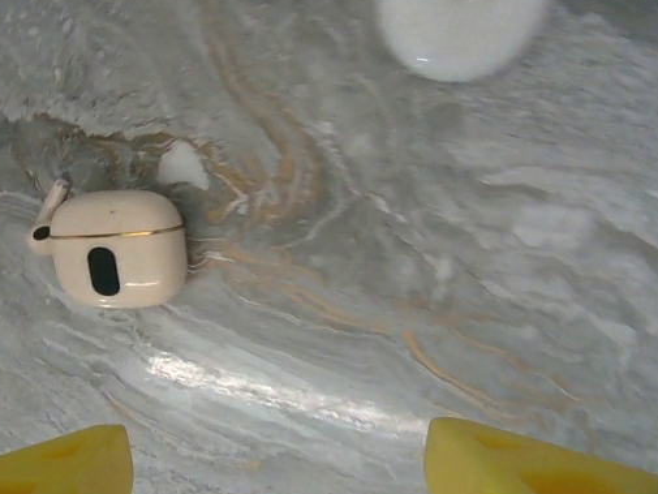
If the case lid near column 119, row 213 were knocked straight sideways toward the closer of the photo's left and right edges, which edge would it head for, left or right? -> left
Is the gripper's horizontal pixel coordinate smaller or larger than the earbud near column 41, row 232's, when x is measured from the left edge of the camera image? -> larger
